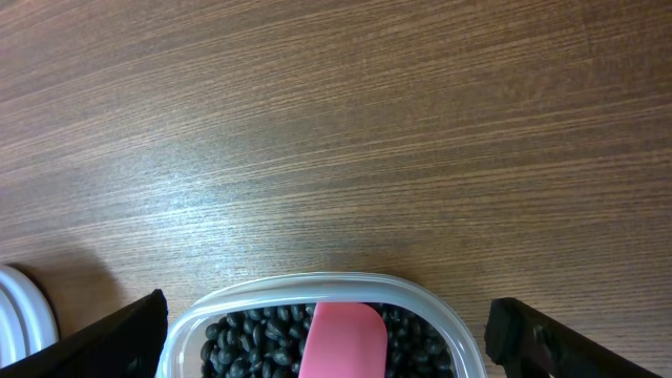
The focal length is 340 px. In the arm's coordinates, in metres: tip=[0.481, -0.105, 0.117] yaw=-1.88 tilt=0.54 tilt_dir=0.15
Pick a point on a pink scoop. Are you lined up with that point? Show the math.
Pink scoop: pixel (347, 342)
Where the gripper would land: (367, 273)
Gap right in the picture ≈ -0.007 m
Gap up in the picture ≈ -0.030 m
Picture right, in the arm's axes = (cos(yaw), sin(yaw)) = (cos(-1.88), sin(-1.88)) = (-0.304, -0.953)
Picture up, in the arm's axes = (-sin(yaw), cos(yaw)) = (0.953, -0.304)
Move = gap right × picture right + gap up × picture up = -0.007 × (-0.304, -0.953) + (-0.030) × (0.953, -0.304) = (-0.026, 0.016) m
Goal = tip + move = (0.481, -0.105) + (-0.026, 0.016) = (0.455, -0.089) m
Distance to move = √((-0.026)² + 0.016²) = 0.031 m
Lined up (within 0.02 m)? 0.031 ≥ 0.02, so no
